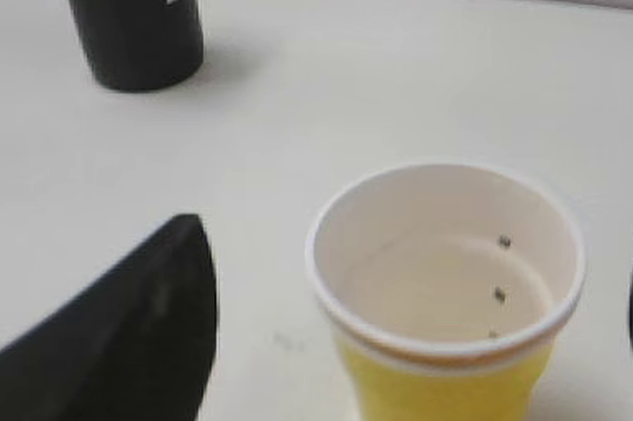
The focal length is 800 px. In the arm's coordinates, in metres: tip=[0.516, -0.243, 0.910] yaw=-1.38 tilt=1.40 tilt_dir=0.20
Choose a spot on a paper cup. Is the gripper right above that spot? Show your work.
Paper cup: pixel (446, 321)
Where the gripper would land: below the image
Error right in the image ≈ 0.003 m
Error up in the image ≈ 0.074 m
Image right, in the arm's axes = (cos(yaw), sin(yaw)) = (cos(-1.38), sin(-1.38)) = (0.190, -0.982)
Image up, in the arm's axes = (-sin(yaw), cos(yaw)) = (0.982, 0.190)
Move = error right × image right + error up × image up = 0.003 × (0.190, -0.982) + 0.074 × (0.982, 0.190) = (0.073, 0.011) m
Goal = tip + move = (0.516, -0.243) + (0.073, 0.011) = (0.589, -0.232) m
Length of the move = √(0.073² + 0.011²) = 0.074 m
Lined up (within 0.02 m)? 0.074 ≥ 0.02, so no
